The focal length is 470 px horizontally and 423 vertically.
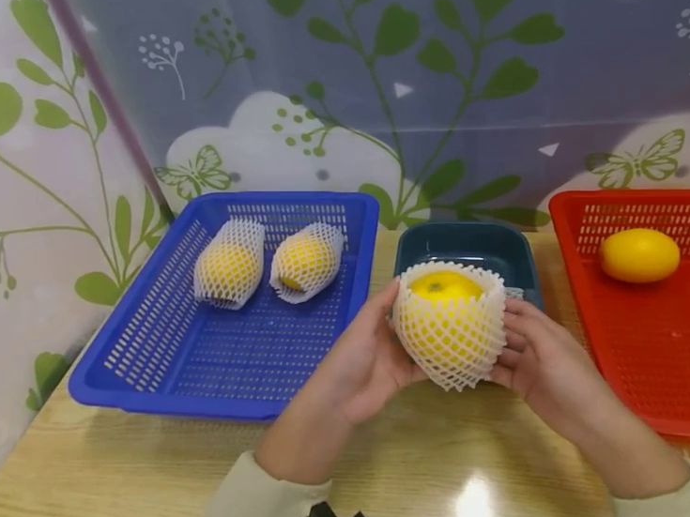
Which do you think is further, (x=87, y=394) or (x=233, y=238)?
(x=233, y=238)

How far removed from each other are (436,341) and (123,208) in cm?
52.8

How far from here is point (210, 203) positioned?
26.47 inches

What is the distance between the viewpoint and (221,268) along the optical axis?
591 mm

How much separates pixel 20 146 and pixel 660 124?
73.2 centimetres

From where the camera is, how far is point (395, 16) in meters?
0.51

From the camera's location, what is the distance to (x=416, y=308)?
0.33 meters

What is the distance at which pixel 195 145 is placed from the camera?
68.1cm

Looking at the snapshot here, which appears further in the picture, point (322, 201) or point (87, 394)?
point (322, 201)

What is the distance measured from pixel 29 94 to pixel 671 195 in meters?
0.77

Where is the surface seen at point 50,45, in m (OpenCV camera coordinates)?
(-0.338, -0.273, 0.553)

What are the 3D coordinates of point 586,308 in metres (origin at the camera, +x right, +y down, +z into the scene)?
(0.237, 0.055, 0.455)

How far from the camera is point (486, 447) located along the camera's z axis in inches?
18.22

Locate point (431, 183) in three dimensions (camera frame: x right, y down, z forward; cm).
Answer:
(12.3, -11.8, 66.3)

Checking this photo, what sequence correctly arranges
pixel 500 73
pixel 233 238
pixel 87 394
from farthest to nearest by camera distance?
1. pixel 233 238
2. pixel 500 73
3. pixel 87 394

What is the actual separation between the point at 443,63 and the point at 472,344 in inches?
14.52

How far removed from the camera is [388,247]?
71.7 cm

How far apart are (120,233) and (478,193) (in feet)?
1.66

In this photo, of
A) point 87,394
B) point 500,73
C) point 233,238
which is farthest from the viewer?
point 233,238

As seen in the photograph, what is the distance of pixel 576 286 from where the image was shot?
18.60 inches

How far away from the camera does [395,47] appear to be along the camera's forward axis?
528 mm

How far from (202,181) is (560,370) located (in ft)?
1.87
